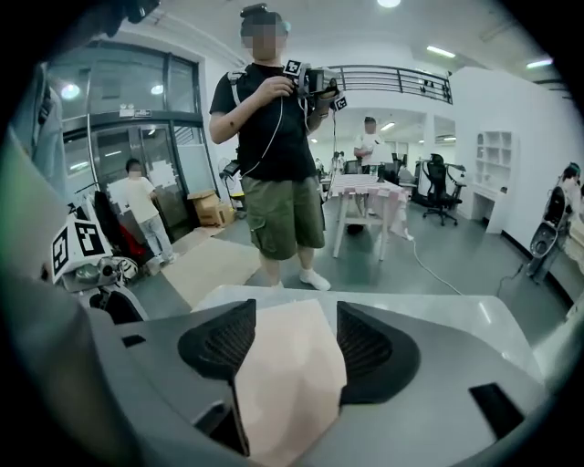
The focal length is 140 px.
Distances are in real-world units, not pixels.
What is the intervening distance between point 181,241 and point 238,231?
1.23 m

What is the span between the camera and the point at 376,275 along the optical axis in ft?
3.72

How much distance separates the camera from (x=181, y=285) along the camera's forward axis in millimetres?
1266

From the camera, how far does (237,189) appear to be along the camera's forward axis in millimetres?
3290

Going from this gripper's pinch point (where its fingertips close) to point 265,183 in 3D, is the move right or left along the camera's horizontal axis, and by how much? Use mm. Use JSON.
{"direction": "left", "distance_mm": 119}

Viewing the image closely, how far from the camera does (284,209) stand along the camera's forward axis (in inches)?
24.58

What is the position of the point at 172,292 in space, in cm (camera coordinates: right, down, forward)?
(-136.1, 64.8, 116.5)

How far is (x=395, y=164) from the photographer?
95.52 inches

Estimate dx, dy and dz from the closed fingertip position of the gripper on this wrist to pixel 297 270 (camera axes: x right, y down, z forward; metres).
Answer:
(0.028, 0.307, 1.233)

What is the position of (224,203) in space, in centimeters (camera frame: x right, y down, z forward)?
(-146.7, -63.2, 262.2)

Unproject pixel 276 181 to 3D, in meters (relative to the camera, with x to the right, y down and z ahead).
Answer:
(-0.082, -0.228, 0.571)

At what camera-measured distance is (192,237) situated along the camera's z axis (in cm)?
230.6

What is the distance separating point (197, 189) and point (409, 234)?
13.470ft

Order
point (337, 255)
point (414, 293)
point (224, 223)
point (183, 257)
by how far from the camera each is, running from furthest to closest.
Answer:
point (224, 223) → point (183, 257) → point (337, 255) → point (414, 293)

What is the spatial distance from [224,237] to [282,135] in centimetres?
209.4

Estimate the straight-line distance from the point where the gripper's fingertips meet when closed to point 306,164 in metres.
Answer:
0.61

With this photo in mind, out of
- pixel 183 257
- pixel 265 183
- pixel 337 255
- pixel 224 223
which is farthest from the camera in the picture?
pixel 224 223

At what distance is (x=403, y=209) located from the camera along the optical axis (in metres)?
0.92

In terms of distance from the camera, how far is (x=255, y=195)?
59.9 cm

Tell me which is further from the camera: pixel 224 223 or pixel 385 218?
pixel 224 223

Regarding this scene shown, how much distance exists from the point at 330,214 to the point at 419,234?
1488 mm

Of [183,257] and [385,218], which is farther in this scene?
[183,257]

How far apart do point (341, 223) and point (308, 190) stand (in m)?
0.70

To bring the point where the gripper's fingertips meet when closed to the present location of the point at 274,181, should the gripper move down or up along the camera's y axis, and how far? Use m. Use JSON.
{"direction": "up", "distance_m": 0.281}

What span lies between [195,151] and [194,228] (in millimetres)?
1790

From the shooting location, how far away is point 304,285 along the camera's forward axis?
1.17 metres
